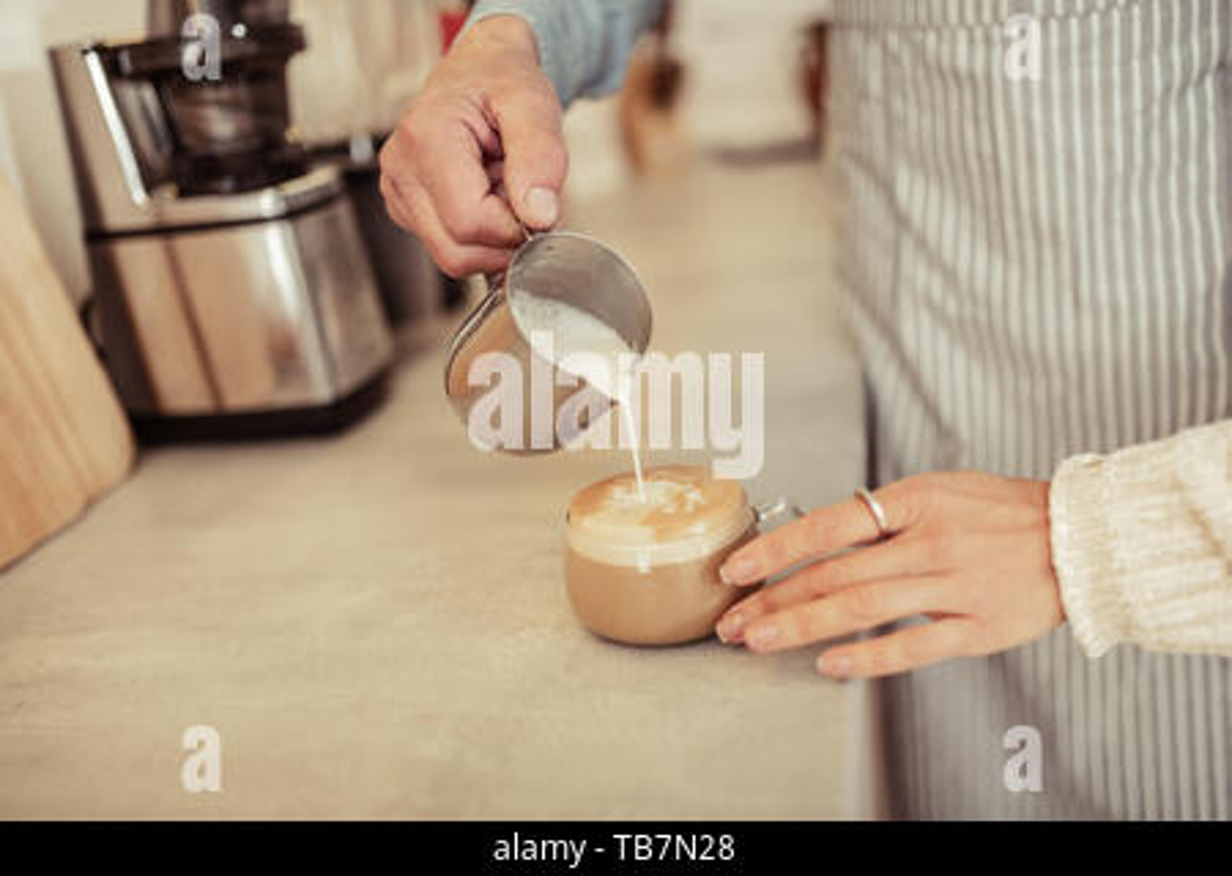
1. From this photo, how wide is the stainless steel milk pitcher at (x=502, y=332)? Tell me briefly.
About 7.7 cm, judging by the image.
2. Which one is physically bigger: the latte art foam, or the stainless steel milk pitcher at (x=502, y=332)? Tell me briefly.
the stainless steel milk pitcher
3. Do you know how wide the coffee in glass is? Tell me briefly.
Just about 9.2 cm.
4. How far away from the viewer does the stainless steel milk pitcher at (x=502, y=332) sit? Tell me briefly.
Around 76.4 cm.
5. What's your best estimate of how long the knit cuff is? Answer in a sentence.
I'd put the knit cuff at 8.8 cm.
